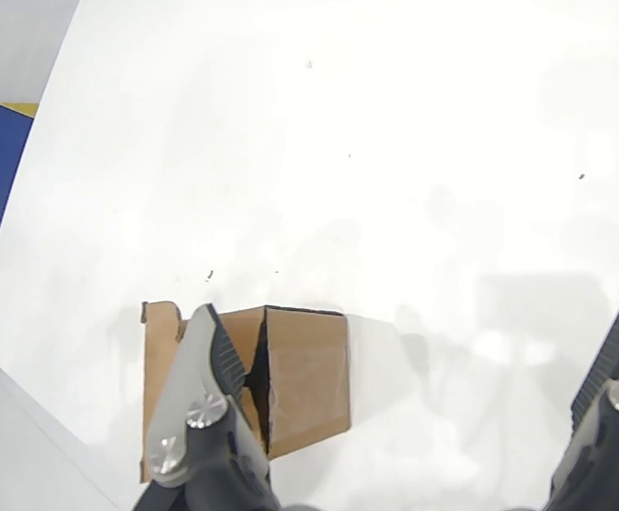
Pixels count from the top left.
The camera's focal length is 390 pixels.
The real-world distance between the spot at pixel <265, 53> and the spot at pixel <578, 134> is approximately 12.0 inches.
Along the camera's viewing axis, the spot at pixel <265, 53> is 16.0 inches out.
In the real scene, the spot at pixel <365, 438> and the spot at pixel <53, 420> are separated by 77.4 inches, point to point.
